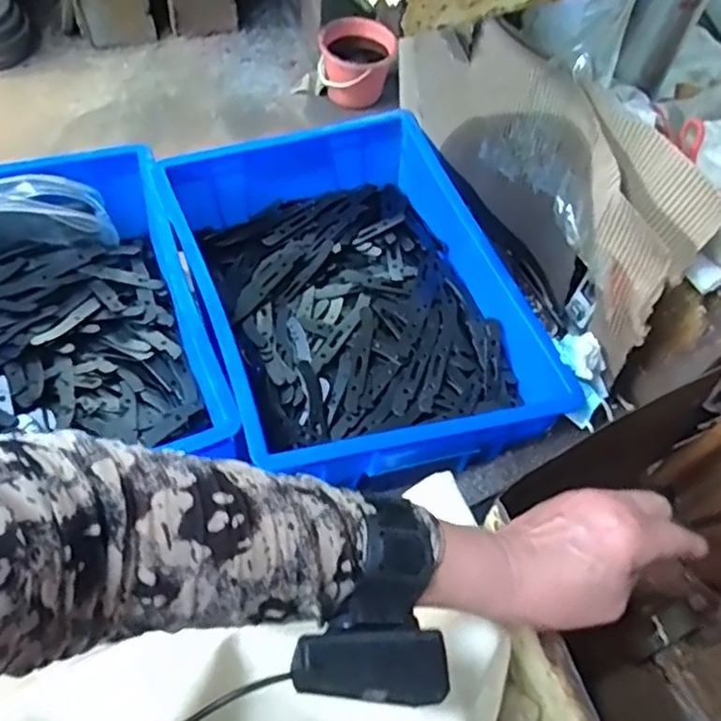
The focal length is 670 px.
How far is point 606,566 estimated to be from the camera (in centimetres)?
35.7

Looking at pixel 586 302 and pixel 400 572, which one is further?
pixel 586 302

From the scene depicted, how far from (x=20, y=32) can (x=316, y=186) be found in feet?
5.652

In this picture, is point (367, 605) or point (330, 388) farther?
point (330, 388)

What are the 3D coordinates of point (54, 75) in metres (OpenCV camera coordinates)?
(-0.918, -0.856, 2.016)

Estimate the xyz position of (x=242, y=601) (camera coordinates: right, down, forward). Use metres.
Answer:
(-0.052, 0.106, 0.294)

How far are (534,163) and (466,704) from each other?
468 mm

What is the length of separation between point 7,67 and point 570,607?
224.9cm

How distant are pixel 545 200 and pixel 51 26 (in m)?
2.169

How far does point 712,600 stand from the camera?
0.611m

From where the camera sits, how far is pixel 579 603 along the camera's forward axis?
1.167 ft

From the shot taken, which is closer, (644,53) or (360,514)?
(360,514)

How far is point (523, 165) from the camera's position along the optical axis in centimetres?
64.0

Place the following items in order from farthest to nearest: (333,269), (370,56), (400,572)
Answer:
(370,56) → (333,269) → (400,572)

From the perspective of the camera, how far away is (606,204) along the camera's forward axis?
497 mm

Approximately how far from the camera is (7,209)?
2.267ft

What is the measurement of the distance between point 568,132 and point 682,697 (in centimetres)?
46.5

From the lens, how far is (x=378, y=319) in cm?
71.3

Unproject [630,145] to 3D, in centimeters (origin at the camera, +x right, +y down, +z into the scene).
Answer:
(20.2, -16.1, 50.2)

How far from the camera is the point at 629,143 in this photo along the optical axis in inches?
19.75

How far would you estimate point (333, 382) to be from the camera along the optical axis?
66.7 cm

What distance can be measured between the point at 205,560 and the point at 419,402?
406 millimetres

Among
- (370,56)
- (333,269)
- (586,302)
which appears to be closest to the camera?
(586,302)
